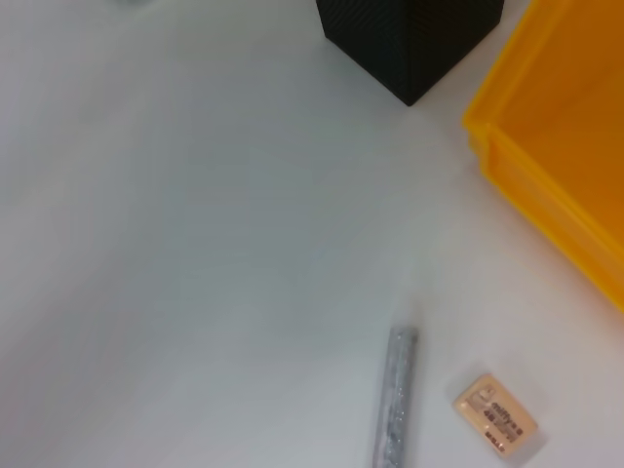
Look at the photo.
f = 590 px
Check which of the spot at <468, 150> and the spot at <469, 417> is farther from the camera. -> The spot at <468, 150>.
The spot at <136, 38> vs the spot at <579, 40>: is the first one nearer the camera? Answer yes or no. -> No.
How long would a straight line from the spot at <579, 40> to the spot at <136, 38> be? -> 260mm.
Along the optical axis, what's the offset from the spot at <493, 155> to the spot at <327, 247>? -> 55mm.
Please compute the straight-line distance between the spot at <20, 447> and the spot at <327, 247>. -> 192mm.
